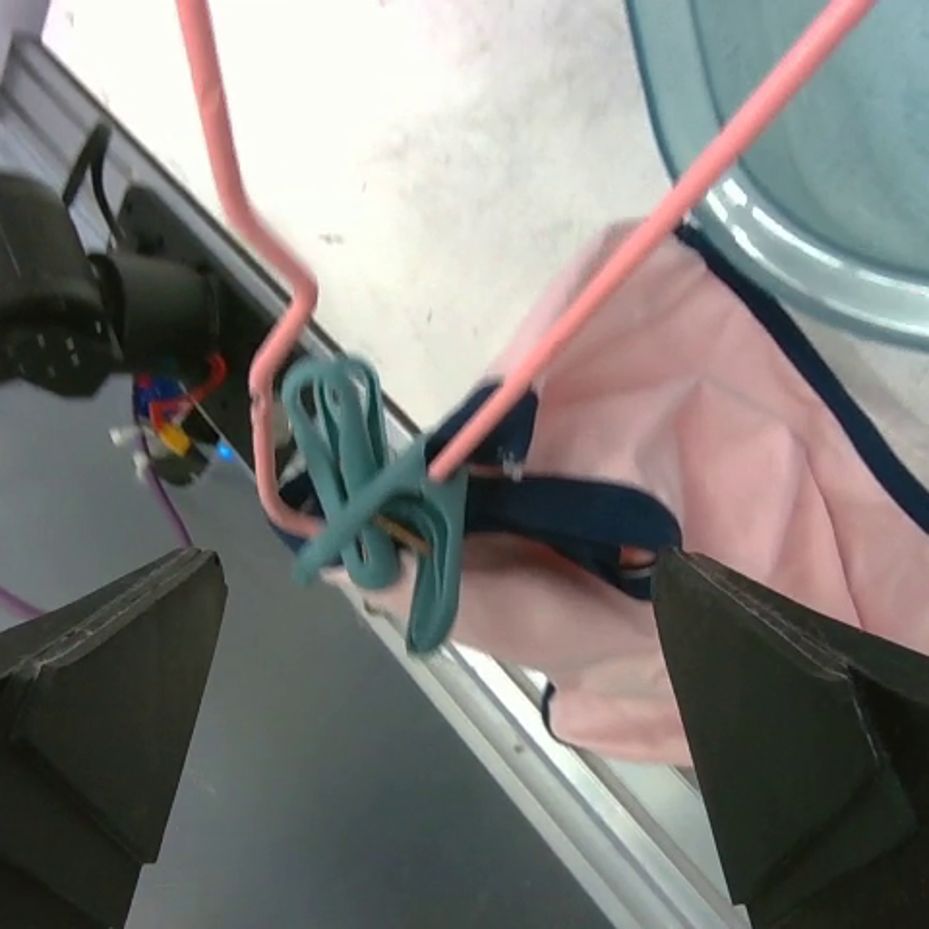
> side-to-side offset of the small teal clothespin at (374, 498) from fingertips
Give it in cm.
left: 1.0 centimeters
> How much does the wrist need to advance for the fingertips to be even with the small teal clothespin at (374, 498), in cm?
~1.6 centimeters
